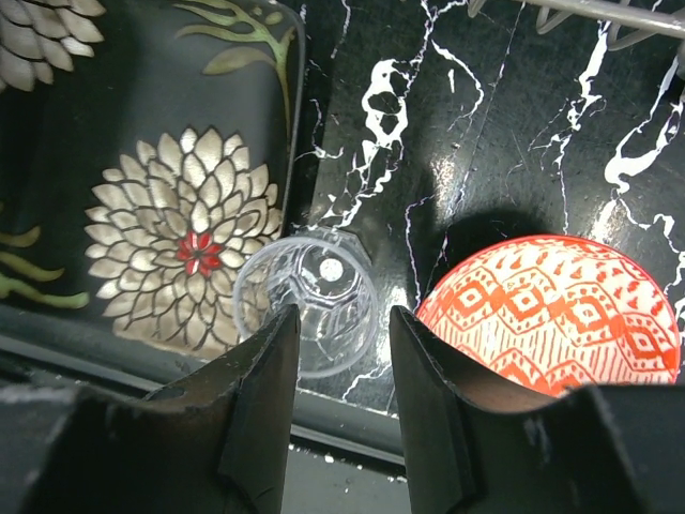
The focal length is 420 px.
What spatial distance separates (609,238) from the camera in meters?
0.22

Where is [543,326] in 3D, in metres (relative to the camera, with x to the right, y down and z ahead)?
(0.109, 0.036, 0.231)

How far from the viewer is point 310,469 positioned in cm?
28.5

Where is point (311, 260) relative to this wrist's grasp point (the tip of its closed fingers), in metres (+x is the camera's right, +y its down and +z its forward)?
(-0.019, -0.020, 0.099)

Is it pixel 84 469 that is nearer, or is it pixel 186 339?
pixel 84 469

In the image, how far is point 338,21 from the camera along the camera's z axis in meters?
0.21

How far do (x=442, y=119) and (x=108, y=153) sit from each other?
0.621 ft

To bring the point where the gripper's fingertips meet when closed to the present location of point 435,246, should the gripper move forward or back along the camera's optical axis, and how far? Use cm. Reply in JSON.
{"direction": "forward", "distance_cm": 8.9}

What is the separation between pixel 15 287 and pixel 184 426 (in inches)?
10.95

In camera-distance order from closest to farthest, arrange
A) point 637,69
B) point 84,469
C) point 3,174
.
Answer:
point 84,469
point 637,69
point 3,174

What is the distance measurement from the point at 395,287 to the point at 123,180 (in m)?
0.17

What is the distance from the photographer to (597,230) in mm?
224

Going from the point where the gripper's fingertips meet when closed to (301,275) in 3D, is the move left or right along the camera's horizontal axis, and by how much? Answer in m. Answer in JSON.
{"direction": "left", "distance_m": 0.026}

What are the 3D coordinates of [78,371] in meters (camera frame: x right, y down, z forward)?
(-0.192, 0.078, 0.297)

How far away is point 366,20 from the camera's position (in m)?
0.21

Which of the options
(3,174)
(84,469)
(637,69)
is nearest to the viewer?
(84,469)

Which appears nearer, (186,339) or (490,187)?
(490,187)

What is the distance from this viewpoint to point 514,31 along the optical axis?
0.20 m

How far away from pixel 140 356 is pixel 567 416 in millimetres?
306

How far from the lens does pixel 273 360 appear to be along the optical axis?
100mm

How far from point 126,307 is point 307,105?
162 millimetres

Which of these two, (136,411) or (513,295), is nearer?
(136,411)

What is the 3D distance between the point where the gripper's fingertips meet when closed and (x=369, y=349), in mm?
117

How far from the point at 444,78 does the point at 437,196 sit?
6.0 centimetres

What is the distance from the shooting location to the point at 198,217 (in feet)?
0.79

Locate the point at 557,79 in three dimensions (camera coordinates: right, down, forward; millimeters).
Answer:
(105, -91, 208)

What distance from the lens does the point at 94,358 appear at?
0.977 ft
